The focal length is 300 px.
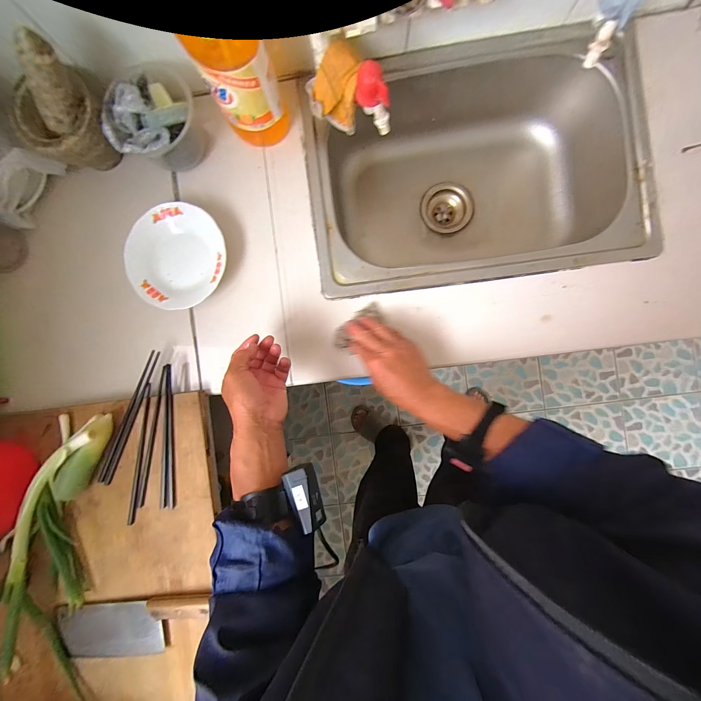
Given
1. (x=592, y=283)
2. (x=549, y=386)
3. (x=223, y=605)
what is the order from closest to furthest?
(x=223, y=605) → (x=592, y=283) → (x=549, y=386)

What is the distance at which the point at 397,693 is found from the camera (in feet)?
0.62

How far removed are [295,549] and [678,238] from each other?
71.4 centimetres

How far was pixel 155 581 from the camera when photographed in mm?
502

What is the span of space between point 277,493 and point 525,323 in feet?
1.50

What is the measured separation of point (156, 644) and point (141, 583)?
102mm

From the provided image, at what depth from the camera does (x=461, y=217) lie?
649 millimetres

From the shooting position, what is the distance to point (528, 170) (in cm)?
61.0

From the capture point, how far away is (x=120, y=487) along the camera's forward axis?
509 millimetres

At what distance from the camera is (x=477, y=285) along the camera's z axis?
0.50 meters

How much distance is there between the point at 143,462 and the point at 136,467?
0.049 ft

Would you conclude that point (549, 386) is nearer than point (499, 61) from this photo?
No

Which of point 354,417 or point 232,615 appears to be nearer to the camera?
point 232,615

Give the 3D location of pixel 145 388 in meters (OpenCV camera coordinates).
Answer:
(-0.344, 0.065, 0.503)

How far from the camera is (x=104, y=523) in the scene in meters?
0.51

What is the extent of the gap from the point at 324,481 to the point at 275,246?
1.10 m

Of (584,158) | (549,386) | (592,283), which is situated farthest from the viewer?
(549,386)

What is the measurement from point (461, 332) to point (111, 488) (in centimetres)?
65.1

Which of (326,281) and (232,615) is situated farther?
(326,281)

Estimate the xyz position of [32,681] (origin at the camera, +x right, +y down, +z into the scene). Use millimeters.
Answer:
(-550, 574, 519)

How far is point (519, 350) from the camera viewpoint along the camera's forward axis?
1.655 ft

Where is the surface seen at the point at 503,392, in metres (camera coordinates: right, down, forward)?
(0.648, 0.179, 1.273)

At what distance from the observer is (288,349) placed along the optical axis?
51.7 centimetres
